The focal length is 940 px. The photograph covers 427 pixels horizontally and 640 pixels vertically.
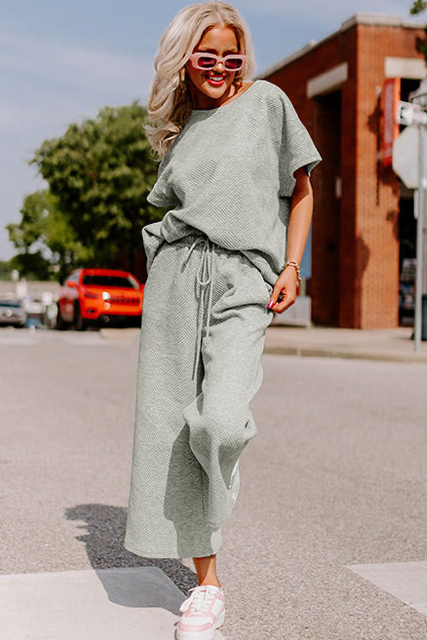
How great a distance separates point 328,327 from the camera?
2845cm

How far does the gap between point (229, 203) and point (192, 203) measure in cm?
12

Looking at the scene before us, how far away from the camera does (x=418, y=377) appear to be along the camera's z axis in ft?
39.5

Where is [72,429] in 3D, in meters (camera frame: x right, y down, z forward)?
(-1.14, 0.88, 7.61)

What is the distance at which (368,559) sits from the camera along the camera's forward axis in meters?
3.84

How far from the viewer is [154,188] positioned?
308 centimetres

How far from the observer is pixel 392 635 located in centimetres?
289

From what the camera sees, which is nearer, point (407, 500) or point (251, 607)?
point (251, 607)

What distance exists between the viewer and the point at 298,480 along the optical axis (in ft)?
18.4

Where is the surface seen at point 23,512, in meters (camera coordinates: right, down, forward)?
(-0.93, 0.94, 4.61)

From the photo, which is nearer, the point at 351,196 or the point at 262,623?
the point at 262,623

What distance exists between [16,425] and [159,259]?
16.7 feet

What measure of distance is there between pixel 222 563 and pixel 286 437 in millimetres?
3542

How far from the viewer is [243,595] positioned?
3.31 metres

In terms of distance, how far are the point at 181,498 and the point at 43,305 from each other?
4943cm

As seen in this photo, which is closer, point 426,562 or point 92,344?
point 426,562

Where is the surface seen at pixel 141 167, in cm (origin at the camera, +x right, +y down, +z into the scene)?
(-270, -574, 3541)

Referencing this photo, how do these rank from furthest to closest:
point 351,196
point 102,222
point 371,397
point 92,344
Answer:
point 102,222
point 351,196
point 92,344
point 371,397

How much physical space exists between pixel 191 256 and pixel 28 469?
3.28 meters

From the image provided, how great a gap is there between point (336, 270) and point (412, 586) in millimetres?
26278

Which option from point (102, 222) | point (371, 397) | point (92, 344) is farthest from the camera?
point (102, 222)

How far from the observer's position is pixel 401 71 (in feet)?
86.6

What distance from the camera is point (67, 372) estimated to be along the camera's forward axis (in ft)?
42.0
